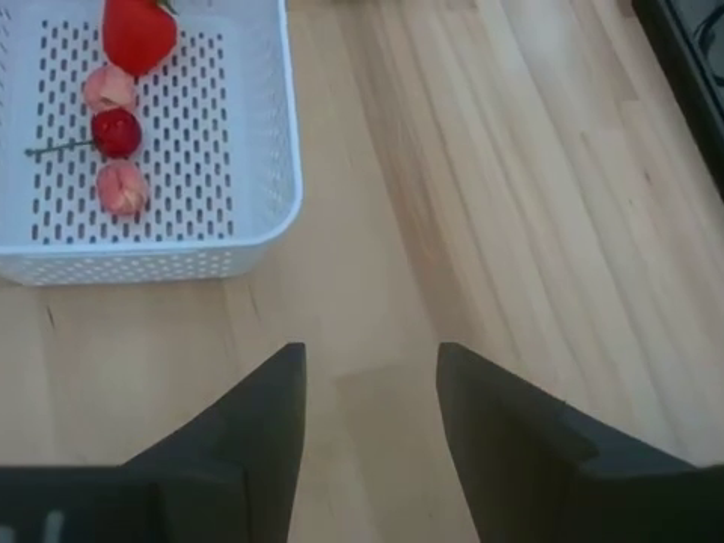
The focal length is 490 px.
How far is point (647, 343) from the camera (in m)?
0.33
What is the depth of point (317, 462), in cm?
25.3
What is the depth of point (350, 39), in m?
0.33
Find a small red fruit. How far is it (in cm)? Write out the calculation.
Position in the image: (122, 187)
Opposite edges: (97, 187), (148, 187)
Apparent size = 148 - 97 = 51 px
True size ~ 2.5 cm
Depth = focal length * true size / apparent size = 490 * 2.5 / 51 = 24.0 cm
